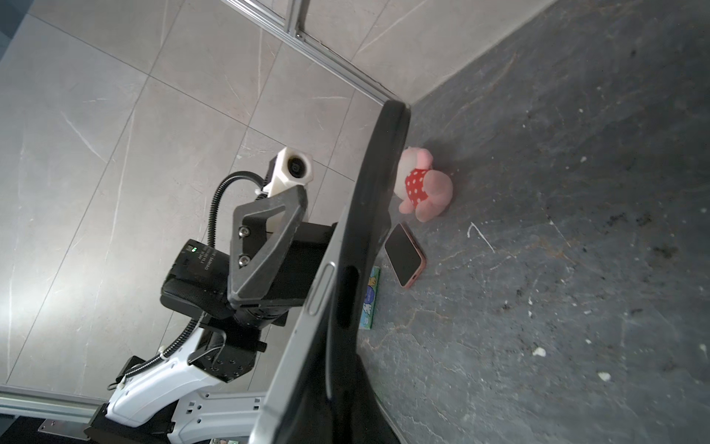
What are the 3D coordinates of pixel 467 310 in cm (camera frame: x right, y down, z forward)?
(18.1, 11.9, 35.9)

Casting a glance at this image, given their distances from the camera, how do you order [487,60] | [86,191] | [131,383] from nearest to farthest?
[131,383], [487,60], [86,191]

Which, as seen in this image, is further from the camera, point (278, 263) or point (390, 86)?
point (390, 86)

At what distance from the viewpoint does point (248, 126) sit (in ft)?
2.271

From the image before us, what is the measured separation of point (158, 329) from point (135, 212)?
0.274m

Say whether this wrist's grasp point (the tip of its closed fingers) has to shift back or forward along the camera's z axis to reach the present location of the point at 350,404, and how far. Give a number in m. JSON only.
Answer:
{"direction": "back", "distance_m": 0.028}

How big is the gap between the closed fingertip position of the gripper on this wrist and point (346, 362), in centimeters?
2.4

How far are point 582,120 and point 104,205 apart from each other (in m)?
0.904

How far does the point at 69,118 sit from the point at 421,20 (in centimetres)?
82.4

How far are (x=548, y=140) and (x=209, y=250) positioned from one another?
1.461ft

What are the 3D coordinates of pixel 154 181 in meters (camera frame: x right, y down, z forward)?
(-0.466, -0.095, 0.618)

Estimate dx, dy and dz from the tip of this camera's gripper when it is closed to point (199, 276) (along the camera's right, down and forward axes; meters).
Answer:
(-0.138, -0.002, 0.144)

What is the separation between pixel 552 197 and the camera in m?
0.307

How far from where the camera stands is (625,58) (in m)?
0.288

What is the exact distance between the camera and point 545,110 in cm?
35.5

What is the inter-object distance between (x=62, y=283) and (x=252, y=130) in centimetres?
54.4

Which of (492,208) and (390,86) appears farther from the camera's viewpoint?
(390,86)

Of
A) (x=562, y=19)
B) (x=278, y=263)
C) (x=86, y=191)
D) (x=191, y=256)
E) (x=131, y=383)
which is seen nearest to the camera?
(x=278, y=263)

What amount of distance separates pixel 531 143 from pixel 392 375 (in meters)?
0.418

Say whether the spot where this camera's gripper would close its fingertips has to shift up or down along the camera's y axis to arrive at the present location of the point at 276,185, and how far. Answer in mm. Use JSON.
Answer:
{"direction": "up", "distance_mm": 82}

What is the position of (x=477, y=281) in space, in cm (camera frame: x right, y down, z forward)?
(19.7, 7.9, 36.0)

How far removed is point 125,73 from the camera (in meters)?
0.602

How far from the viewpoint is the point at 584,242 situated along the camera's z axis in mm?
263

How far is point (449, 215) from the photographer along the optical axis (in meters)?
0.458

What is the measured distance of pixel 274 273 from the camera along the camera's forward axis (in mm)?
160

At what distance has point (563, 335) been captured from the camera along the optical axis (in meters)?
0.251

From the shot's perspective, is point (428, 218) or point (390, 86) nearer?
point (428, 218)
